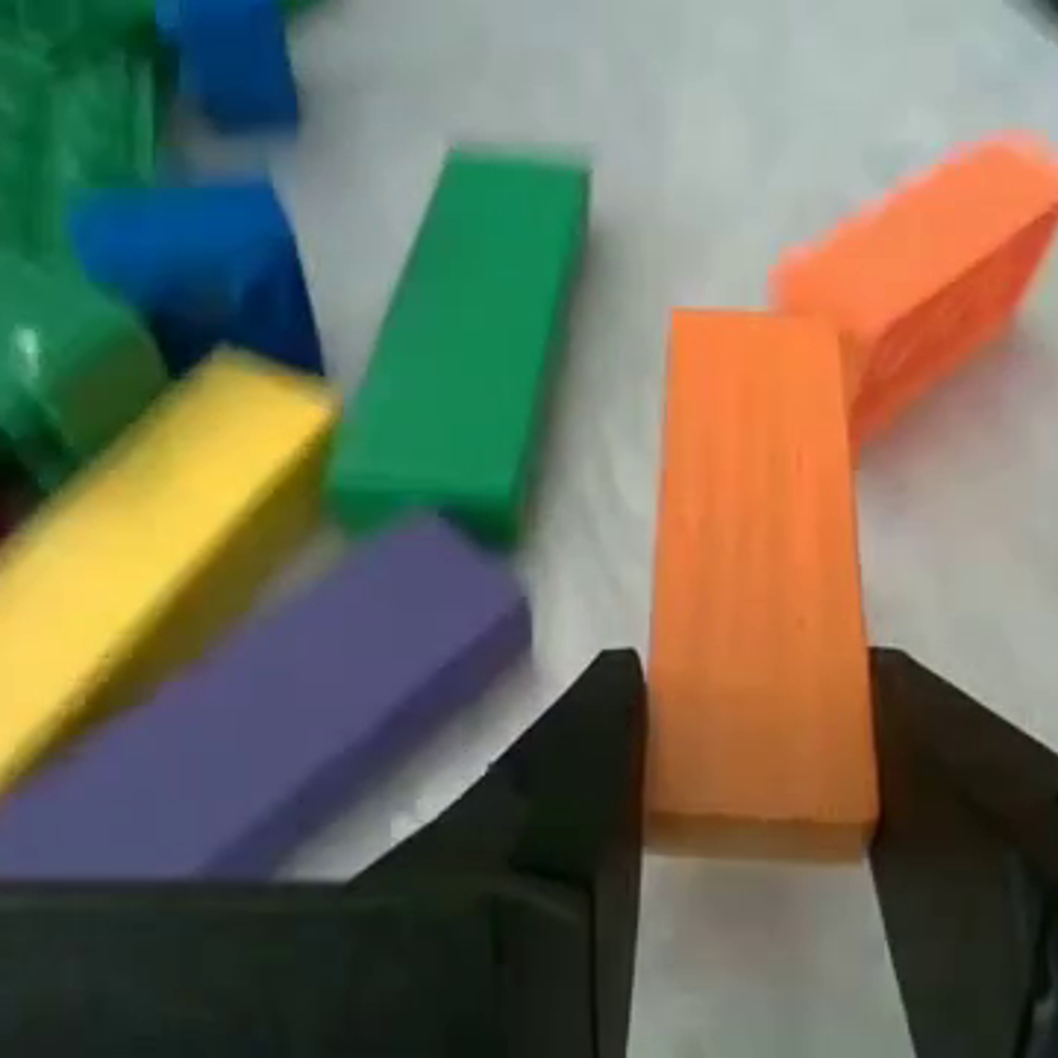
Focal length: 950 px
Prompt: If the purple bar at x=245, y=739 were exchanged with the long orange block at x=759, y=559, would the purple bar at x=245, y=739 have to travel leftward in the camera's view?
Response: No

Prompt: After mirroring the image left-to-right, which would appear higher, the yellow bar at x=98, y=601 or the green bar at x=459, y=345?
Response: The green bar

Prompt: Which side should I shove the long orange block at x=759, y=559 from, left or right, so it slides out of the frame across the more distant side edge?
Response: Right

Prompt: Which way, right or left in the camera's view, would the yellow bar at x=98, y=601 move if kicked on the side turned toward the green bar at x=459, y=345?
Response: Left

Prompt: If the green bar at x=459, y=345 is nudged a bit to the left in the camera view, does the horizontal gap between it and the yellow bar at x=98, y=601 shrink?
Response: Yes

Prompt: A helper must lay a rope straight from the camera to one object. Which requires the shortest rope, the green bar at x=459, y=345 or the long orange block at x=759, y=559?
Response: The long orange block

